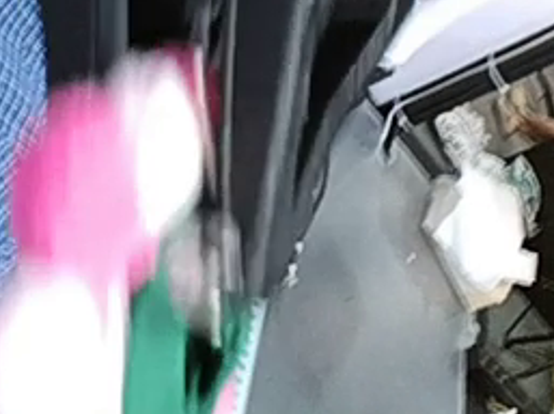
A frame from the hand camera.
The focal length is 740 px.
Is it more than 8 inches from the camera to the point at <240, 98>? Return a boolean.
false

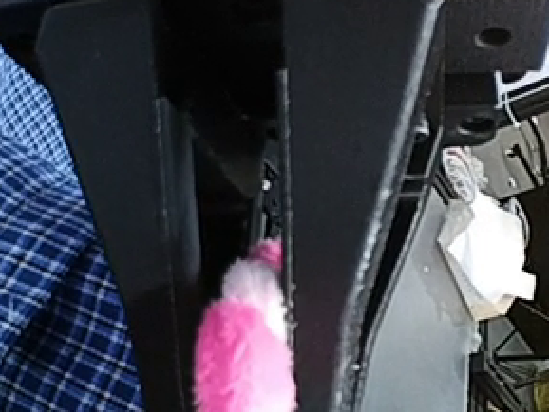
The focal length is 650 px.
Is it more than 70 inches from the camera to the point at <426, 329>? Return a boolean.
false

